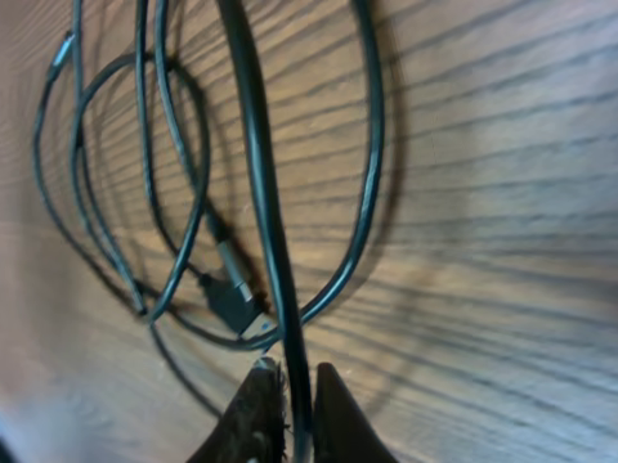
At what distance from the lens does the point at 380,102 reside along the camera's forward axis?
0.12 metres

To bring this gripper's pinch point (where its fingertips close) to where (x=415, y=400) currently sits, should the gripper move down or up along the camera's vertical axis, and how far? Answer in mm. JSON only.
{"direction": "down", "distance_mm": 21}

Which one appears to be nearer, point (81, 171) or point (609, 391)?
point (609, 391)

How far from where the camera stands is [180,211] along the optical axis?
20.7 centimetres

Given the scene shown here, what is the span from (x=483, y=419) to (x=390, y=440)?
38 mm

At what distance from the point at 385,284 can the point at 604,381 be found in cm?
6.1

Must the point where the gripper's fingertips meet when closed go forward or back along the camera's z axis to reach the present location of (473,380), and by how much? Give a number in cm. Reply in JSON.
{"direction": "forward", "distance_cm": 2.6}

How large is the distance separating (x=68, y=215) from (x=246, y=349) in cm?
21.0

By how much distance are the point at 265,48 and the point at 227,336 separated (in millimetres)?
129

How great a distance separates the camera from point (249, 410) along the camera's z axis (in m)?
0.07

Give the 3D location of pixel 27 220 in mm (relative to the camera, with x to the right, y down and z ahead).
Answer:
(-265, -10, 387)

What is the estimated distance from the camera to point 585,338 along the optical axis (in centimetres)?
10.0

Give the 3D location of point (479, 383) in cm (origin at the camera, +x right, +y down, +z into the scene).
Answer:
(4.9, 4.4, 12.0)

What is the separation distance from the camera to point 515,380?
4.45 inches

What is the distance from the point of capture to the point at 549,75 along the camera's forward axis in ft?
0.31

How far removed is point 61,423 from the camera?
452mm

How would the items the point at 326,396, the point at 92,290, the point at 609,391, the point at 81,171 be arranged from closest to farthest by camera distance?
the point at 326,396 → the point at 609,391 → the point at 81,171 → the point at 92,290

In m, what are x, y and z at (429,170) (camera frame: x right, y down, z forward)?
(0.034, -0.017, 0.118)

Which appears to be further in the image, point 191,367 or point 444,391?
point 191,367

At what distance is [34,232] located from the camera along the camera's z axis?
1.252 feet

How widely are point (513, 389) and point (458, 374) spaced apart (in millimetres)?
15

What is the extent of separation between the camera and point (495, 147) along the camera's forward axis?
0.10 m

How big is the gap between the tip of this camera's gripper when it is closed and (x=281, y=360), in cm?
8.4

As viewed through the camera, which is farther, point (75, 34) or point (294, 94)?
point (75, 34)

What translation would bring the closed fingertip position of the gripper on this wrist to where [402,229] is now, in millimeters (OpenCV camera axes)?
(30, -35, 32)

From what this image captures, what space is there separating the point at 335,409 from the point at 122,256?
0.23m

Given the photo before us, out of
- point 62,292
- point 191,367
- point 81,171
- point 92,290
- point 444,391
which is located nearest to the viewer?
point 444,391
